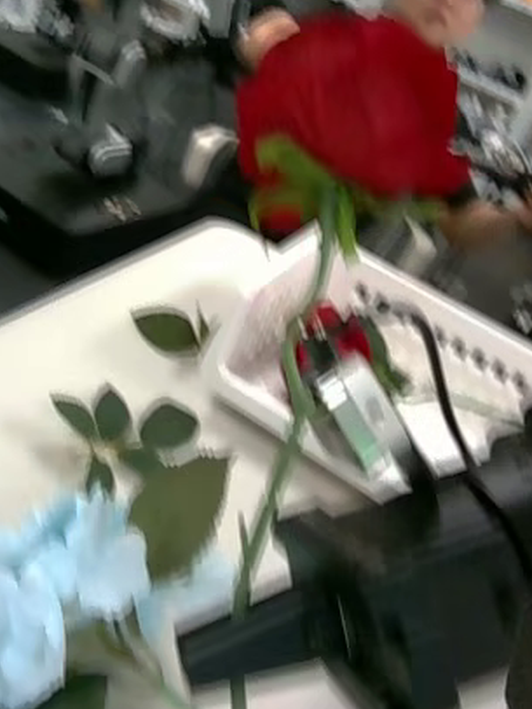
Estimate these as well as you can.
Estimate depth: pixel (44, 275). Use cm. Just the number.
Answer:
208.9
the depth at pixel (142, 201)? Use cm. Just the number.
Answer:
240.1
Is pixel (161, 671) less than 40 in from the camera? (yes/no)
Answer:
Yes
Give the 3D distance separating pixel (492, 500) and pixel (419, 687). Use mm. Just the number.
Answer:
76
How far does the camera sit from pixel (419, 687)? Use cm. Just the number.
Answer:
24.4
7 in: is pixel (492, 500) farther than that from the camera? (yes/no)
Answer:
Yes
